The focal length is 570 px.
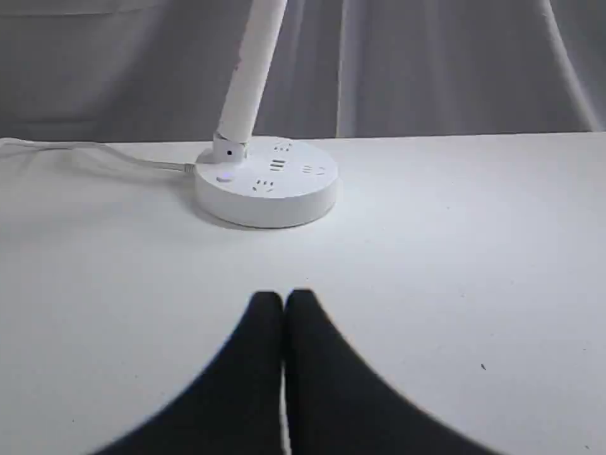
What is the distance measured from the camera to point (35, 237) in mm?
492

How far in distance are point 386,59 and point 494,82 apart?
0.184m

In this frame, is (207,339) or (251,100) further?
(251,100)

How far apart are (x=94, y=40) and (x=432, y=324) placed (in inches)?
25.45

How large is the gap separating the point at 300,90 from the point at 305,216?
0.432 m

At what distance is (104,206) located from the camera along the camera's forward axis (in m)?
0.549

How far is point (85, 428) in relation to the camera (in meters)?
0.327

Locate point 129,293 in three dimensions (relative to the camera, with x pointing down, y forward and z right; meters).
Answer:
(0.050, 0.434, -0.132)

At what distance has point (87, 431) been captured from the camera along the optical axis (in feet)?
1.065

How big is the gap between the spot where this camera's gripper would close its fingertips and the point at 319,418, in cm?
5.2

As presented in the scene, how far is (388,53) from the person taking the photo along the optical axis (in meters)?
0.899

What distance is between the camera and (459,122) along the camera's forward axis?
968 mm

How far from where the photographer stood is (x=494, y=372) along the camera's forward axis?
38.4 centimetres

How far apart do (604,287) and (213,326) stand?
31.5 cm

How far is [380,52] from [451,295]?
553 millimetres

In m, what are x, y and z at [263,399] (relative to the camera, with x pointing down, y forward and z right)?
(0.023, 0.077, -0.005)

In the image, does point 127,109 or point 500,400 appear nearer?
point 500,400

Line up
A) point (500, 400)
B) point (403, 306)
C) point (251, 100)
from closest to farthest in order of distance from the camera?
point (500, 400), point (403, 306), point (251, 100)

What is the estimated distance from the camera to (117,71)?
82.9 cm

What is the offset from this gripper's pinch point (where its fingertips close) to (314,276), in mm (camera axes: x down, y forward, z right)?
(17, 344, 12)

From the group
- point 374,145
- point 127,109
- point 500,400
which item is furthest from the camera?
point 127,109

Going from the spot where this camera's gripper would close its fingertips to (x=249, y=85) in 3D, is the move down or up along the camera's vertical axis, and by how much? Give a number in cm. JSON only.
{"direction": "up", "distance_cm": 15.2}

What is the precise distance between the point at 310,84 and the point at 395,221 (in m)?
0.432

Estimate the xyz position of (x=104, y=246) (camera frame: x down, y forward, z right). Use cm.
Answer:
(1.7, 48.7, -17.1)

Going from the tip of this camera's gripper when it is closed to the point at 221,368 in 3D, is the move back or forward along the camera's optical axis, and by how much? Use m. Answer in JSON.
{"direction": "back", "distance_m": 0.038}

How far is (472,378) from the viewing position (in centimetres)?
37.8

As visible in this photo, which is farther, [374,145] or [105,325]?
[374,145]
